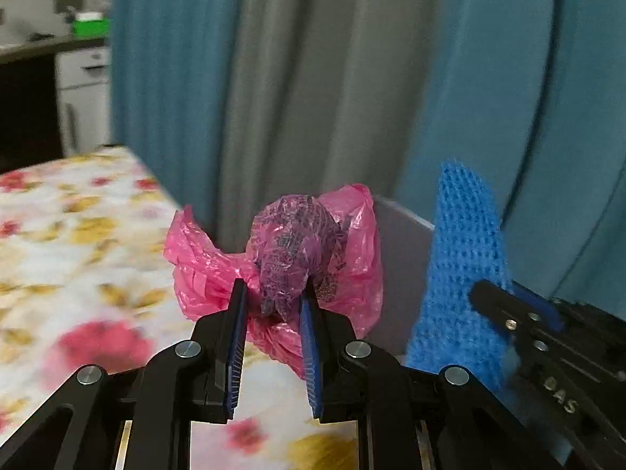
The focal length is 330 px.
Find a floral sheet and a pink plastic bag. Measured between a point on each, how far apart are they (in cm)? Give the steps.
Floral sheet: pixel (24, 277), depth: about 27.3 cm
Pink plastic bag: pixel (323, 241), depth: about 11.9 cm
Offset across the image: about 29.8 cm
Depth offset = 27.3 - 11.9 = 15.4 cm
Straight-line distance = sqrt(offset across the image^2 + depth offset^2) = sqrt(29.8^2 + 15.4^2) = 33.5 cm
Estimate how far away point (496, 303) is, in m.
0.14
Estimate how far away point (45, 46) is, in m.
0.88
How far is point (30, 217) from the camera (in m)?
0.35
